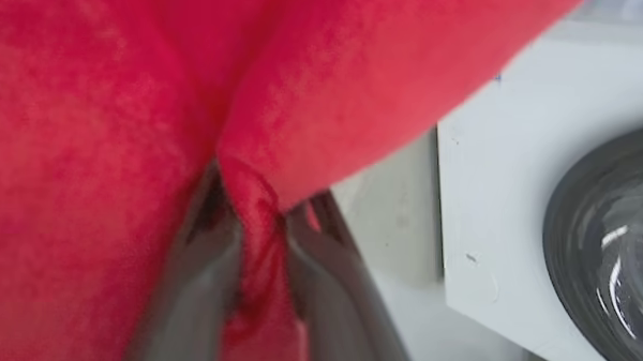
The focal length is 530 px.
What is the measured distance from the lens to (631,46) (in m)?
0.641

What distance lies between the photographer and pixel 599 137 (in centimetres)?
76.9

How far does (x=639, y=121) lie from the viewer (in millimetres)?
731

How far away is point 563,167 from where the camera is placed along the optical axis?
81.4 centimetres
